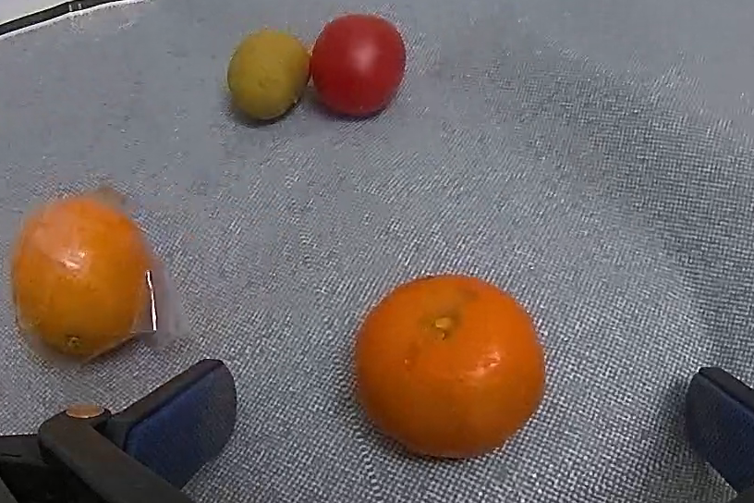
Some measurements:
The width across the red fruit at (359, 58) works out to 1.1 in.
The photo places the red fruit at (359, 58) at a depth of 7.9 in.
